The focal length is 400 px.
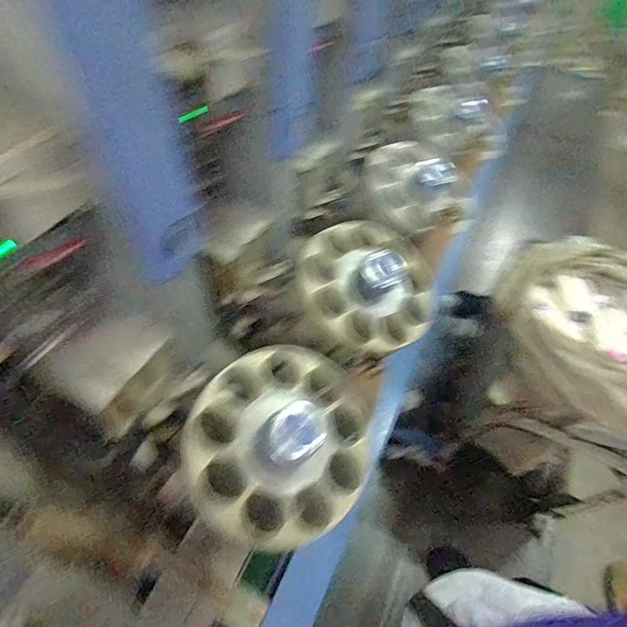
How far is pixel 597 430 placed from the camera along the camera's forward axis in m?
0.808

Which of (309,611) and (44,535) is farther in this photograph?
(309,611)

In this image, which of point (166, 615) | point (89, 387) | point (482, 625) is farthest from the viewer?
point (166, 615)

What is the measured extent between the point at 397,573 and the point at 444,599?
0.742m

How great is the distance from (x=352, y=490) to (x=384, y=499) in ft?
2.519

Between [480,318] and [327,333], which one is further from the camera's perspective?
[480,318]

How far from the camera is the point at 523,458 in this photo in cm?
122.1

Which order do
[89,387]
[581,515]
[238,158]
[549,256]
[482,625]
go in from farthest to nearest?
1. [581,515]
2. [549,256]
3. [238,158]
4. [89,387]
5. [482,625]

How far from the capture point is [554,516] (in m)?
1.214

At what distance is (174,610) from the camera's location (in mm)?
846

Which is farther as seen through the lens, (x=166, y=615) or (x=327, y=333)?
(x=166, y=615)

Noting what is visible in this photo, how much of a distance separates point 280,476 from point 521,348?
2.133 feet

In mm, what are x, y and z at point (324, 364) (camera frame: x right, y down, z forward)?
(17, 78, 619)

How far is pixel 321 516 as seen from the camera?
52.9 cm

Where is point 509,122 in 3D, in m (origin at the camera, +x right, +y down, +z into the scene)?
(0.991, -0.966, 2.034)

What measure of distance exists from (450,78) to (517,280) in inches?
26.91

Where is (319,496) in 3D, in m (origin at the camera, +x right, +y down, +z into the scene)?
(0.008, 0.244, 0.538)

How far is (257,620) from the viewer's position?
82.4 cm

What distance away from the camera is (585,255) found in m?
1.018

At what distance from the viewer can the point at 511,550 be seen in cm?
124.8

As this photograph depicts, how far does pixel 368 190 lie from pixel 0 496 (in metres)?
0.865

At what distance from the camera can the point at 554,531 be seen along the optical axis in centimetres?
122.1

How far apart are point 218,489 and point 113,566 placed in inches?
15.17
